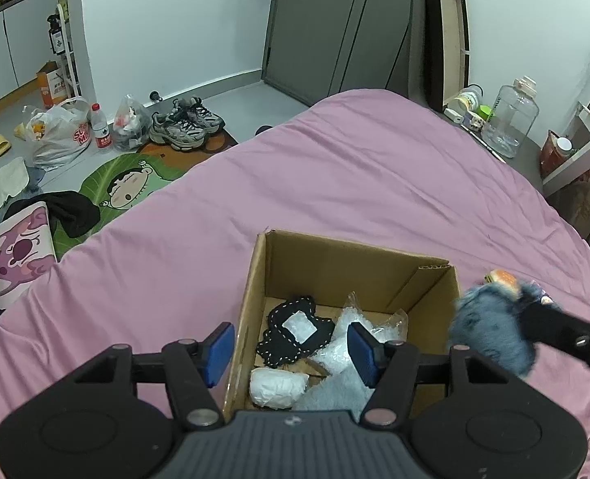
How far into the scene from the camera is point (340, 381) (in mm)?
182

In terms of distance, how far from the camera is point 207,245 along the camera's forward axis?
30.3 centimetres

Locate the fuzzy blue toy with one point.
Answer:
[492, 331]

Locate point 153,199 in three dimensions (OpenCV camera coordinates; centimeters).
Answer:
(-16.7, -4.9, 33.1)

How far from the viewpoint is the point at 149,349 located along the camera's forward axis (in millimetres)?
229

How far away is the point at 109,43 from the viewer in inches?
30.72

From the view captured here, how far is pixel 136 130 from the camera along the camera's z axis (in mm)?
976

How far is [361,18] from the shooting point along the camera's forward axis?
983mm

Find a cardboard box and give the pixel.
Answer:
(254, 294)

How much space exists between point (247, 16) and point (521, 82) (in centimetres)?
121.1

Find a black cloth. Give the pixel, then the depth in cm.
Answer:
(295, 337), 23.9 cm

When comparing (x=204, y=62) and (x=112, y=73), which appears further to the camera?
(x=204, y=62)

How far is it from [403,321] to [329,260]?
97mm

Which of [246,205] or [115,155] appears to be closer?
[246,205]

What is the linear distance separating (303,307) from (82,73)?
127.8cm

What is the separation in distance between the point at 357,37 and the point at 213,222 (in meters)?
1.16

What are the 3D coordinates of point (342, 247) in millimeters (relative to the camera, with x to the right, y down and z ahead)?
(35, 6, 220)

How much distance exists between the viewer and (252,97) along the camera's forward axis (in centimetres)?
140.3

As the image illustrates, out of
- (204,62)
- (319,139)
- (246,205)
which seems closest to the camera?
(246,205)

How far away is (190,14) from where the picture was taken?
942 millimetres

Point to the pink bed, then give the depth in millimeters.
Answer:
(335, 180), 390 millimeters
